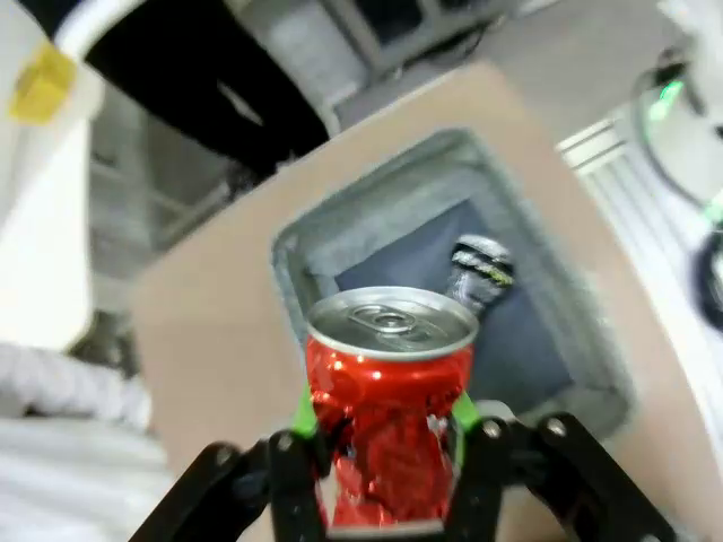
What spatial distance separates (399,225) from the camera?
39.8 cm

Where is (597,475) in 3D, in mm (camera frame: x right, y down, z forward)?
(57, 48, 79)

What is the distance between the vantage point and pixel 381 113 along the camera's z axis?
45.6 centimetres

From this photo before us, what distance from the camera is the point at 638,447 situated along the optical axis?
279 millimetres

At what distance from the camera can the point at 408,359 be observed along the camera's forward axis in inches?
4.38

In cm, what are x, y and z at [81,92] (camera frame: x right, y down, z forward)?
(-76.2, -50.5, 85.4)

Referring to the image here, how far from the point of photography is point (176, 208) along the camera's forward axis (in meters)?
1.727

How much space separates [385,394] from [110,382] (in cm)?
55.2

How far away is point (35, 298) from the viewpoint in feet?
2.205

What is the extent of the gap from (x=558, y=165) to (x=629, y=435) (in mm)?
264

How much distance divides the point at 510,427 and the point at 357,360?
0.047 metres

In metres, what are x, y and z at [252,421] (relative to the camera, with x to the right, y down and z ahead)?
(-0.118, 0.157, 0.416)

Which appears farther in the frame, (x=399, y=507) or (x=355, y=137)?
(x=355, y=137)

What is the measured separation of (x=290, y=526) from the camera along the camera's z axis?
0.073m

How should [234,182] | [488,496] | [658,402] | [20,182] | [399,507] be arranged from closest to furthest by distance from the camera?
[488,496], [399,507], [658,402], [20,182], [234,182]

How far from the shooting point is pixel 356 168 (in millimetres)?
449

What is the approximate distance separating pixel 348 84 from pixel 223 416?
57.50 inches

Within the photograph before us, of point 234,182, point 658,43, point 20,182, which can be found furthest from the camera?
point 234,182

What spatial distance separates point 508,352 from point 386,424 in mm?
258

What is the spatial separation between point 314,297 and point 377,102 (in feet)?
4.062

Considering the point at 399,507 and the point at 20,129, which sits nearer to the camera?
the point at 399,507

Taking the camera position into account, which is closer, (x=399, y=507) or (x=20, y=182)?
(x=399, y=507)

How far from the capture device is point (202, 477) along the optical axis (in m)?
0.093
